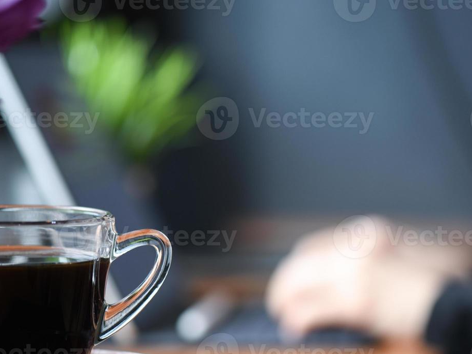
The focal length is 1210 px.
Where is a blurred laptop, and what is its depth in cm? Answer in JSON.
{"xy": [108, 190], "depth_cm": 90.6}
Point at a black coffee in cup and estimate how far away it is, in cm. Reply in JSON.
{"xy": [14, 308], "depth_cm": 49.5}
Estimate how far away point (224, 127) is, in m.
1.507
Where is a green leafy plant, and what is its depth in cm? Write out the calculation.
Position in the image: (133, 85)
Opposite edges: (74, 23), (185, 142)
Apparent size = √((185 - 74)² + (142 - 23)²) = 163 px
Physical size ≈ 17.3 cm
Depth = focal length × physical size / apparent size = 1210 × 17.3 / 163 = 128.4 cm
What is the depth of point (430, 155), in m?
1.433
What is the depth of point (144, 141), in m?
1.237
